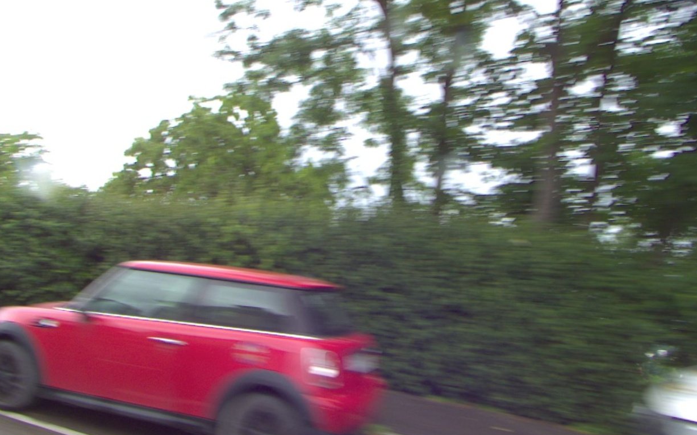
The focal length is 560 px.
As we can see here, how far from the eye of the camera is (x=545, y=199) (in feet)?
26.1

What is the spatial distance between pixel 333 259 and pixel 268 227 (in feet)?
3.71

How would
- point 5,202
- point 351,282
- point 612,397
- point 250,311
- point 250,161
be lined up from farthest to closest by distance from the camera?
point 250,161
point 5,202
point 351,282
point 612,397
point 250,311

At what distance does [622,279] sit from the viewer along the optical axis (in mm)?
6508

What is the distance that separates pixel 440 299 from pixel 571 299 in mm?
1502

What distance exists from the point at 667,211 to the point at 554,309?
347 cm

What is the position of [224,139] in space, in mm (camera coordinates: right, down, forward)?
(-4683, -2814, 21269)

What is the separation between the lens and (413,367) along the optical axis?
725 cm

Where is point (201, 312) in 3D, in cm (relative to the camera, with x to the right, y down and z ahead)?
(-113, 70, 420)

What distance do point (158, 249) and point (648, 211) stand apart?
7.93 m

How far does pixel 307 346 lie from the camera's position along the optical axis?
3.89 meters

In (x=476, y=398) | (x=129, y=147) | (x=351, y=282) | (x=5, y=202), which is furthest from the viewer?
(x=129, y=147)

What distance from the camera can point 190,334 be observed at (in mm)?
4074

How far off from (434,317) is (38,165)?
10.5m

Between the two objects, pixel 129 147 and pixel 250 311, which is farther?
pixel 129 147

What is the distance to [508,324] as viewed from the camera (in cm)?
677

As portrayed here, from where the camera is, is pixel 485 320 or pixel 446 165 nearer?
pixel 485 320

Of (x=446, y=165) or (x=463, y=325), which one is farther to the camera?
(x=446, y=165)

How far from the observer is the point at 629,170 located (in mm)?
7619

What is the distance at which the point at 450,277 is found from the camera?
7351 mm

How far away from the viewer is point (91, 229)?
30.4 ft

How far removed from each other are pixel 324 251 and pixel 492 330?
253 centimetres

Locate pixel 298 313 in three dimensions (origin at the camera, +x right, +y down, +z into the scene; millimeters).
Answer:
(-369, 683, 4056)
